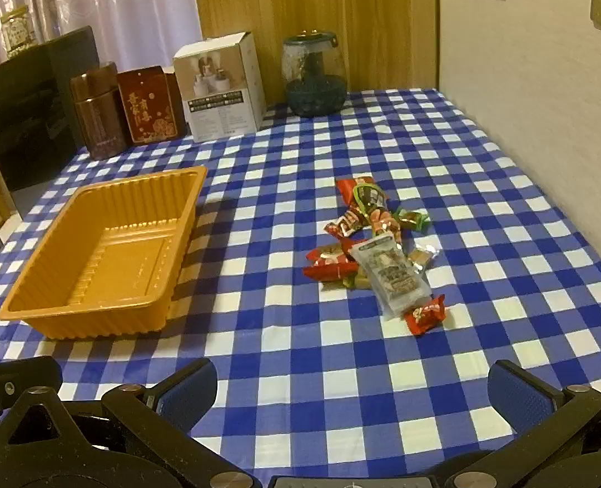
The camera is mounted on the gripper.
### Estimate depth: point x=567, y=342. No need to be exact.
303 mm

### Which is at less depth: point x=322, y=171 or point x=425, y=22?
point x=322, y=171

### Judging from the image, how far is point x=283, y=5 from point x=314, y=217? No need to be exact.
503 mm

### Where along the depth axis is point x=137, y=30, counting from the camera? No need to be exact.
1471 mm

